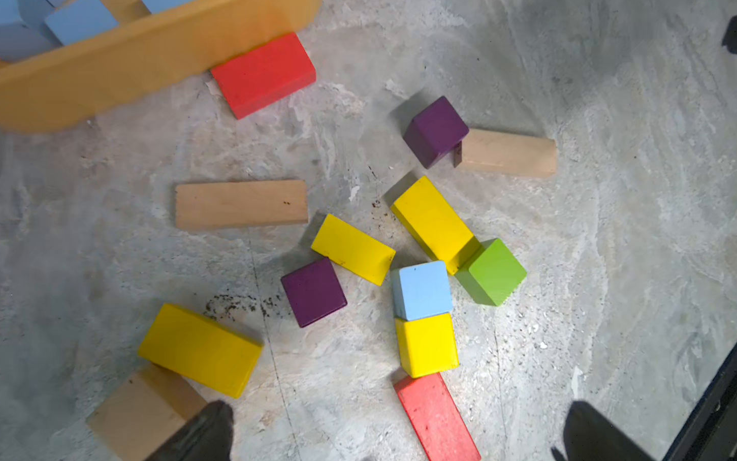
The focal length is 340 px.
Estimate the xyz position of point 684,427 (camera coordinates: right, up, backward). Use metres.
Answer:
(0.242, -0.141, -0.246)

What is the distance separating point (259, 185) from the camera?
21.8 centimetres

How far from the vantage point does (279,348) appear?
0.728ft

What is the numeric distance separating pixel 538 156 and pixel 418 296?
136 millimetres

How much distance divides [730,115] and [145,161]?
1.601ft

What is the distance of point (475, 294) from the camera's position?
228mm

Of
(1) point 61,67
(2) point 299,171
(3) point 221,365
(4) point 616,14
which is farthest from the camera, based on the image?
(4) point 616,14

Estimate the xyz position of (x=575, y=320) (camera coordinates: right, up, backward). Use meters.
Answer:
(0.156, -0.064, -0.246)

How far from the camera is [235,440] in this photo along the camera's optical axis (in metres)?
0.214

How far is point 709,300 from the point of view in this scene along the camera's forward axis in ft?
0.858

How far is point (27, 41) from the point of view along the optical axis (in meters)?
0.210

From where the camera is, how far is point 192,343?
204mm

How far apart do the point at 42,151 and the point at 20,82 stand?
0.235 ft

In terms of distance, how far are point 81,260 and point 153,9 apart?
0.474ft

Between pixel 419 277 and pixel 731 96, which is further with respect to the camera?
pixel 731 96

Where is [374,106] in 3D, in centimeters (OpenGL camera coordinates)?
(0.5, 8.5, -24.8)

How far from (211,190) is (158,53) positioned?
7.3 cm

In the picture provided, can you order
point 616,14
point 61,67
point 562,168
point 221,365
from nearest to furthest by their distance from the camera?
point 61,67, point 221,365, point 562,168, point 616,14

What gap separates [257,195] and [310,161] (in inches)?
1.68

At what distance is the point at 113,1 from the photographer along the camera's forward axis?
0.768 ft

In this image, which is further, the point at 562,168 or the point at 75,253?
the point at 562,168

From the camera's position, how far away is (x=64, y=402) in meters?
0.208

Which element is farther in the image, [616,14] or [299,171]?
[616,14]
